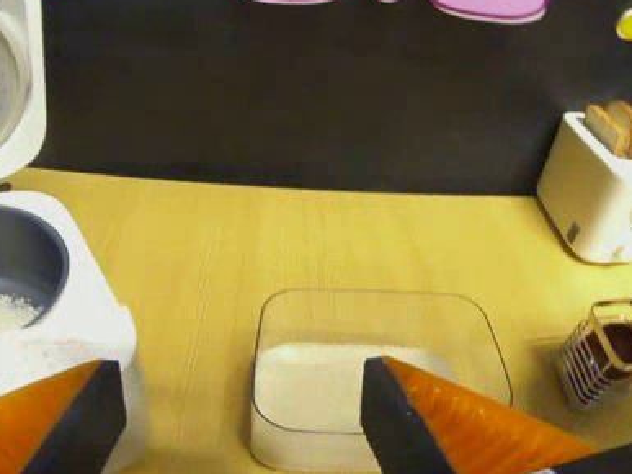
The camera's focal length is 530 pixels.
1. How far back is the wooden table located at (x=218, y=237) relative to the surface at (x=198, y=64), as seen by the camera? (Unit: centimetres)
By about 11.9 centimetres.
2. Judging from the image, how far is the surface at (x=198, y=64) from the surface at (x=373, y=245)? (Unit: centimetres)
The distance is about 34.5 centimetres.
3. Which object lies further away from the lens, the surface at (x=302, y=139) or the holder located at (x=606, y=355)?
I think the surface at (x=302, y=139).
4. Report the depth value at the surface at (x=373, y=245). (Unit: centimetres)
Close to 69.3 centimetres.
